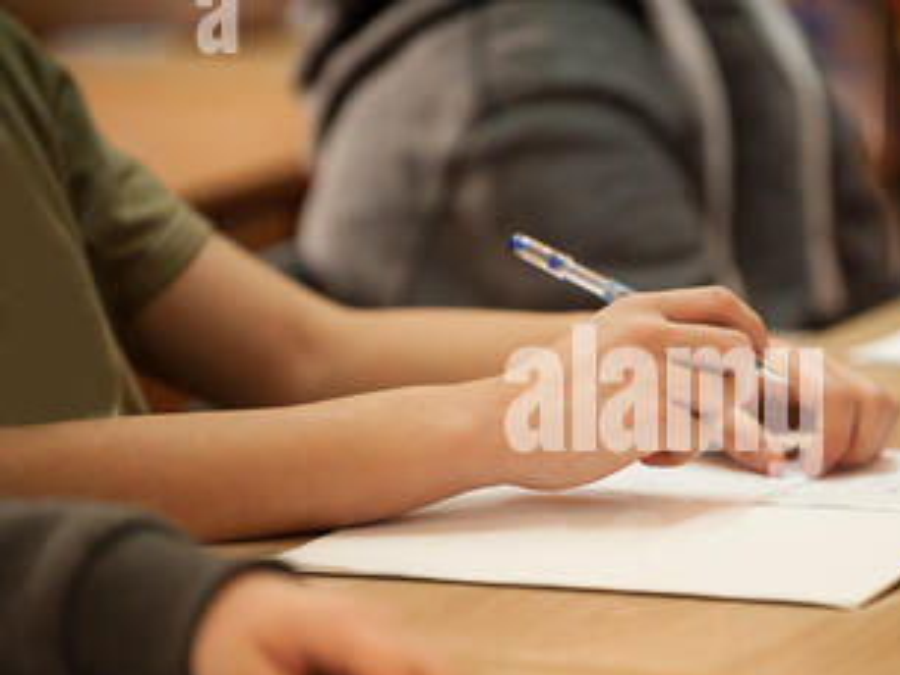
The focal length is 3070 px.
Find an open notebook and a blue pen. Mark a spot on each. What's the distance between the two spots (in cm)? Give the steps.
Open notebook: at (721, 529), depth ≈ 106.8 cm
Blue pen: at (585, 278), depth ≈ 114.3 cm
Difference in the image plane ≈ 10.4 cm
Depth difference = 114.3 − 106.8 = 7.5 cm
Distance = √(difference in the image plane² + depth difference²) = √(10.4² + 7.5²) = 12.8 cm
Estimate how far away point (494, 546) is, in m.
1.052
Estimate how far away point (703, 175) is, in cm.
167.2
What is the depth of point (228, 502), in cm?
106.3
